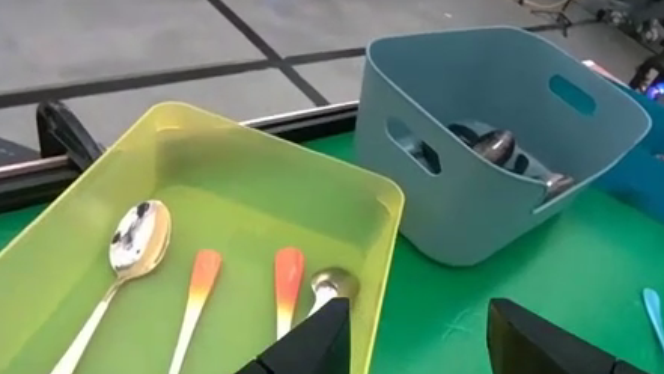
- If this photo were printed on thin paper and viewed from the back against a light, which side would the shiny spoon bowl at column 140, row 237 be on, right or left?
= right
- Scanning the photo from its right edge to its left, does the centre come before or after the shiny spoon bowl at column 140, row 237?
= before
